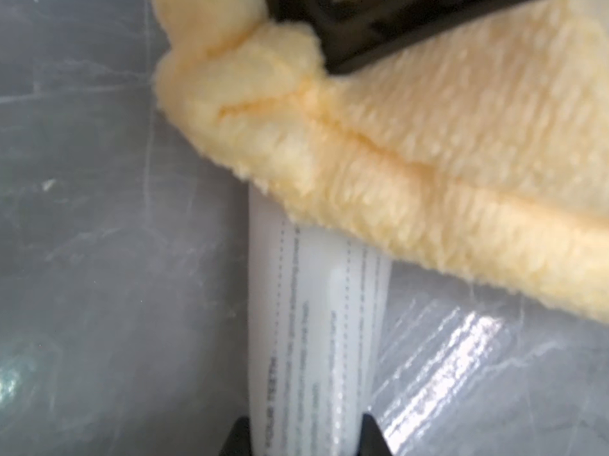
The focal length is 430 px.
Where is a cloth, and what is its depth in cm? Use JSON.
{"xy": [537, 151], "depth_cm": 6.4}
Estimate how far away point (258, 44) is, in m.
0.07
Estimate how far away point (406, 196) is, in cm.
7.5
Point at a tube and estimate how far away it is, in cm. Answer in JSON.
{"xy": [318, 323], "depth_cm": 8.4}
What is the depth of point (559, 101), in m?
0.06
